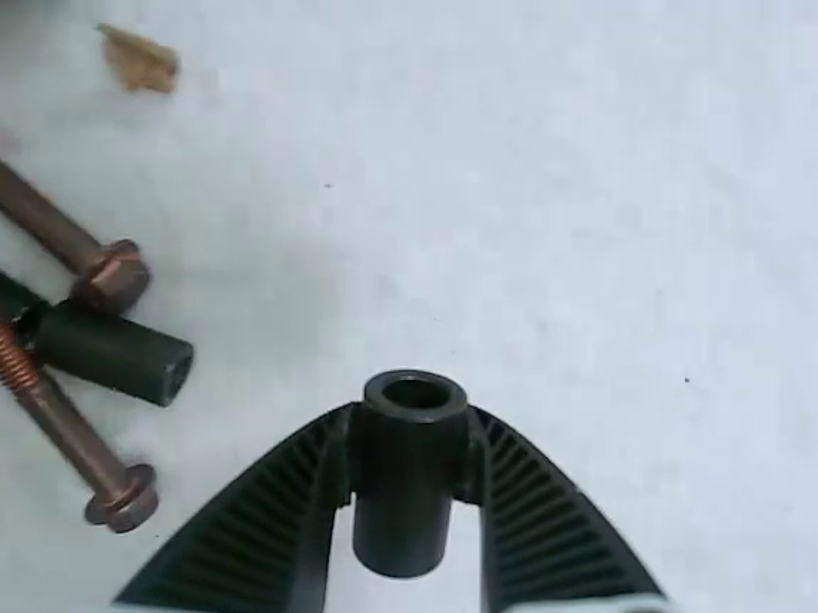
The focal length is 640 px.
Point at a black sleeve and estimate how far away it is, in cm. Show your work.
Pixel: (411, 493)
Edges: (415, 577), (425, 372)
Span in pixels = √((425 − 415)² + (577 − 372)²) = 205 px
True span ≈ 4.3 cm
Distance = focal length × true span / span in pixels = 640 × 4.3 / 205 = 13.4 cm
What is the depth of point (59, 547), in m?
0.191
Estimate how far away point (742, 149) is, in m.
0.167
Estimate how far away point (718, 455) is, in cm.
18.8
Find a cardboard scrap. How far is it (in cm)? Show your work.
Pixel: (140, 60)
Edges: (103, 51), (175, 78)
Span in pixels = √((175 − 103)² + (78 − 51)²) = 77 px
True span ≈ 1.9 cm
Distance = focal length × true span / span in pixels = 640 × 1.9 / 77 = 15.8 cm
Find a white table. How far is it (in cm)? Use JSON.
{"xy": [597, 215], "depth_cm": 17.1}
